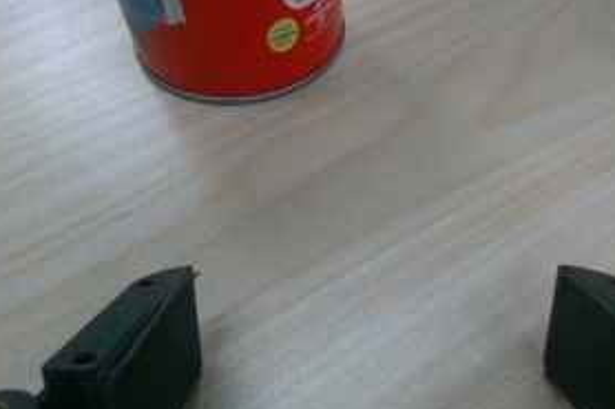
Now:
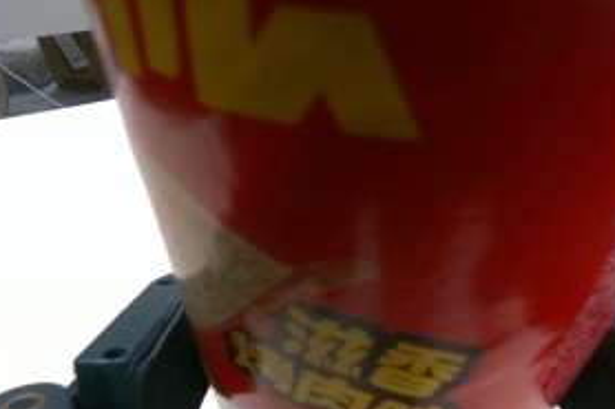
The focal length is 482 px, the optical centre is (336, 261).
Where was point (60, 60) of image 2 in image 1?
out of view
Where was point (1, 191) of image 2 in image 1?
out of view
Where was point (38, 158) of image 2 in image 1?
out of view
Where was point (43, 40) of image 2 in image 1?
out of view
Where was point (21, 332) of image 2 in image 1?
out of view
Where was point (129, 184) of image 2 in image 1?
out of view
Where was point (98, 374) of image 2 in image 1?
on the gripper
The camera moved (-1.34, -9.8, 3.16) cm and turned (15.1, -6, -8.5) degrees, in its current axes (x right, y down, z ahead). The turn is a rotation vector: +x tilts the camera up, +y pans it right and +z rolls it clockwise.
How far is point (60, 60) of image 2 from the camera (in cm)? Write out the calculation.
In image 1: out of view, so can't triangulate
Depth ~ 167.4 cm
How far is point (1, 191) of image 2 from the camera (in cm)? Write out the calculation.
In image 1: out of view, so can't triangulate
Depth ~ 24.0 cm
